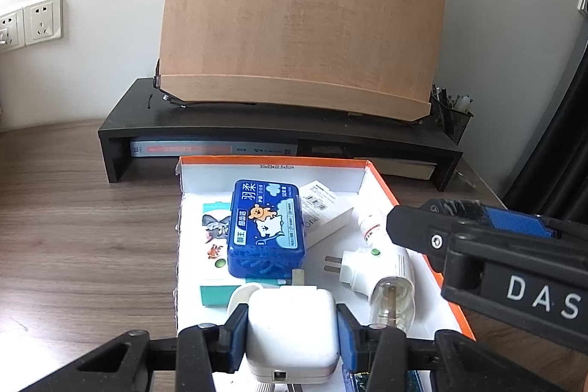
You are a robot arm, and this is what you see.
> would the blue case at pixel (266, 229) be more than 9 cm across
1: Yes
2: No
2
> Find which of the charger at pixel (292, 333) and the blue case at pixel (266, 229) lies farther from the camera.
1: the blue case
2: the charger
1
